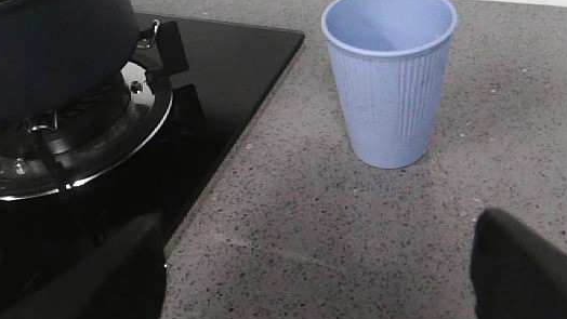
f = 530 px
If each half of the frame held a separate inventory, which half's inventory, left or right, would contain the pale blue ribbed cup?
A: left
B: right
B: right
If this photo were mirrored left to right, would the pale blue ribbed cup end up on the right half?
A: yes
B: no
B: no
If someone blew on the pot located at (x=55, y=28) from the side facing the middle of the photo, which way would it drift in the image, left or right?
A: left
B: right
A: left
